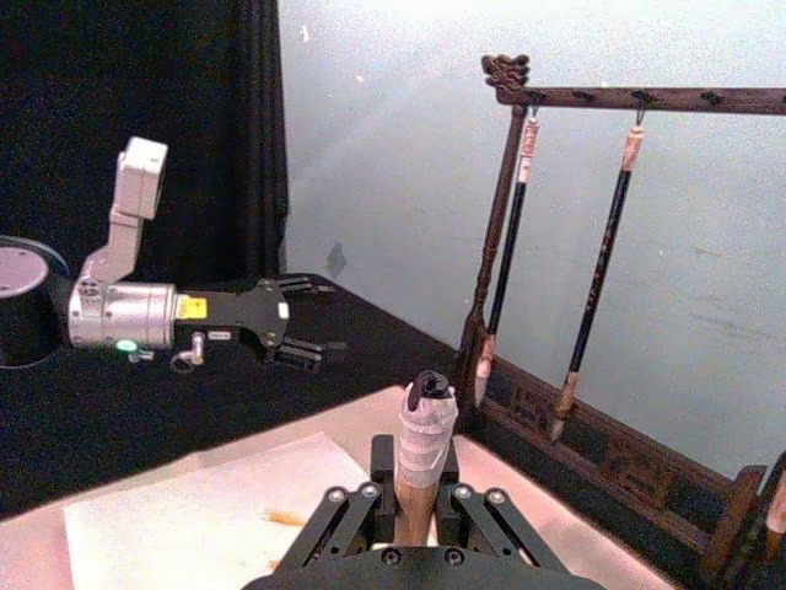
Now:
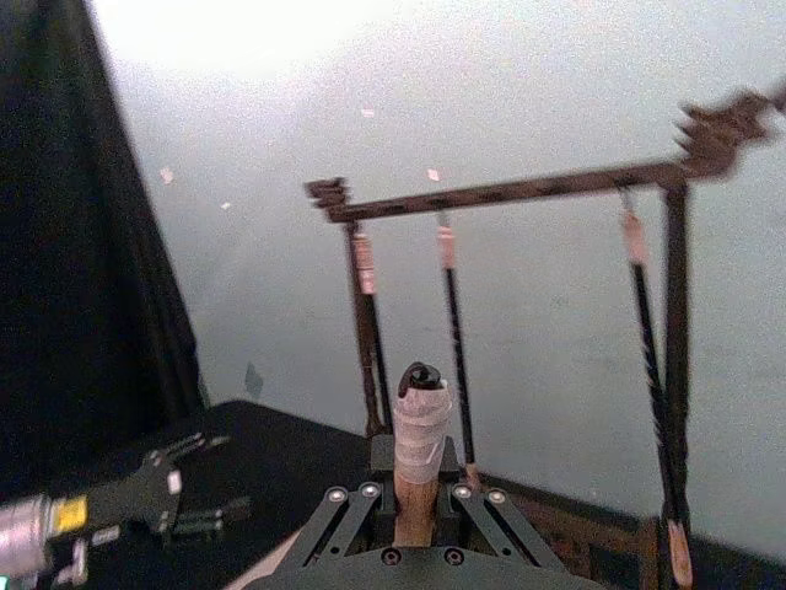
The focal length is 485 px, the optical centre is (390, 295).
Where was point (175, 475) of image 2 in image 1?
[284, 304]
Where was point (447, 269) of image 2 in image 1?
[625, 171]
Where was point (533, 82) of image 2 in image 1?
out of view
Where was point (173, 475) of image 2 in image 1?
[282, 304]
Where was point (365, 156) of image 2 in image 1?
[532, 52]
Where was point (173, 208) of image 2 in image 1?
[303, 69]
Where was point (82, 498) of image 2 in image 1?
[203, 299]
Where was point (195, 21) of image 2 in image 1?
out of view
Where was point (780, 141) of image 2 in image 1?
out of view
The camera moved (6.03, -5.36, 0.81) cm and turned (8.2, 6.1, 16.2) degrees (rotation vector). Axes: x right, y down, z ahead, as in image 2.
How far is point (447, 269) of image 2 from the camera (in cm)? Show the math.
Same point in image 1: (625, 171)
Lens distortion: small
With the camera's turn undone = (625, 171) rotated by (-8.2, -6.1, -16.2) degrees = (528, 197)
Disparity in x = 528 - 447 = 81 px
Pixels from centre = 528 - 390 = 138 px
Depth = (focal length * move right - pixels from centre * move ahead) / disparity = (485 * 6.03 - 138 * 0.81) / 81 = (2924.55 - 111.78) / 81 = 2812.77 / 81 = 34.7 cm
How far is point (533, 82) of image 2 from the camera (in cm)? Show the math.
Same point in image 1: out of view, so can't triangulate
Depth ≈ 43.8 cm
